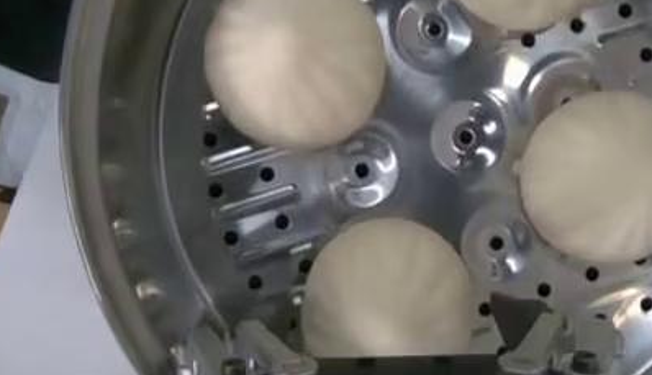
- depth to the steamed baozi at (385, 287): 9 inches
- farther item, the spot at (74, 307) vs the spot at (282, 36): the spot at (74, 307)
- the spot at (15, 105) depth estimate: 37 inches
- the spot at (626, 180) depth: 8 inches
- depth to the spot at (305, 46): 8 inches
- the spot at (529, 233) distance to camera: 10 inches
